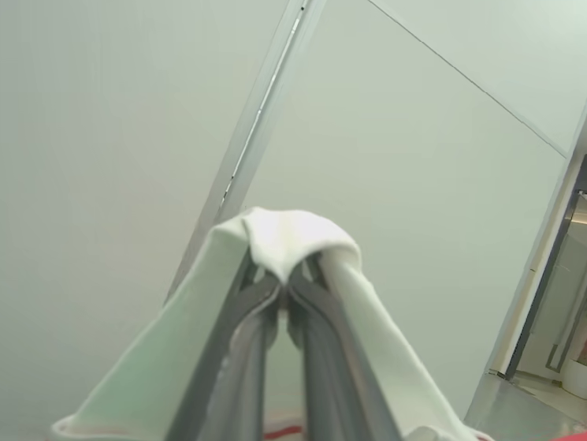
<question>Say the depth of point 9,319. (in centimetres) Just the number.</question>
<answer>57.1</answer>
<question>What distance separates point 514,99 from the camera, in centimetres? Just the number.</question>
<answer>98.0</answer>
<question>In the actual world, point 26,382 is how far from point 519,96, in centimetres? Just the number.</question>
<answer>122.0</answer>
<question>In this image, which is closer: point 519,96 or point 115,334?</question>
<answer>point 115,334</answer>
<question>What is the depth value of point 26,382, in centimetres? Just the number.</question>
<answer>59.7</answer>
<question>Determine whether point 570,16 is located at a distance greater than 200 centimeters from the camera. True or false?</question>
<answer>False</answer>
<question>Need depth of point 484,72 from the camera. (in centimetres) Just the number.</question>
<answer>92.4</answer>
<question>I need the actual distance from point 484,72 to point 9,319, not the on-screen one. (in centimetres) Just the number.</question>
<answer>108.5</answer>
